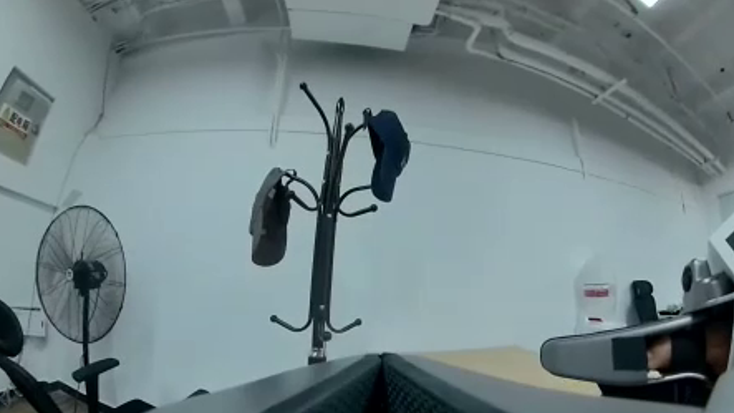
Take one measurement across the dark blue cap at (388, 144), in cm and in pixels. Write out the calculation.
Physical span ≈ 26.4 cm
Opposite edges: (384, 109), (394, 194)
Span in pixels = √((394 − 384)² + (194 − 109)²) = 86 px
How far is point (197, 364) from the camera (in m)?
1.28
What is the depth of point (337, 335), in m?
1.43
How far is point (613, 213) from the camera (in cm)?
200.5
